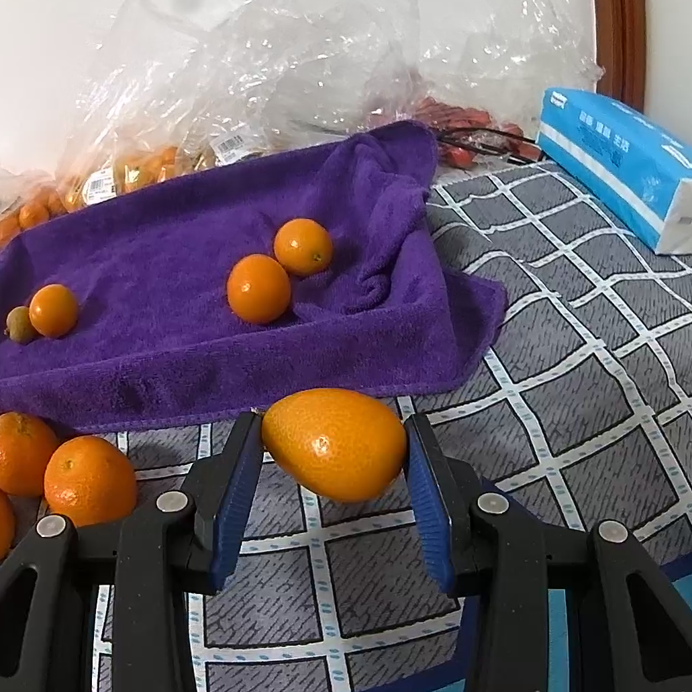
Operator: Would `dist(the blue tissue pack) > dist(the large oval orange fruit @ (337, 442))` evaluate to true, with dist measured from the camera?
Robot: yes
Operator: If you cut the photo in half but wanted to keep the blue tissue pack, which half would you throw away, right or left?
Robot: left
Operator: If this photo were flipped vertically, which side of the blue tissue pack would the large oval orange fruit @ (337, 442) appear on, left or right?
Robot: left
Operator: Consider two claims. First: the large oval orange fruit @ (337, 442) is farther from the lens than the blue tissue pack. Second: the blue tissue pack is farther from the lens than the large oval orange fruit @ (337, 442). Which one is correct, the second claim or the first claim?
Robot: the second claim
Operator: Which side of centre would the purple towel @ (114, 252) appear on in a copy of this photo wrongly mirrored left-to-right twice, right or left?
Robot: left
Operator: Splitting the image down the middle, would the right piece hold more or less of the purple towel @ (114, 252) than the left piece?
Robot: less
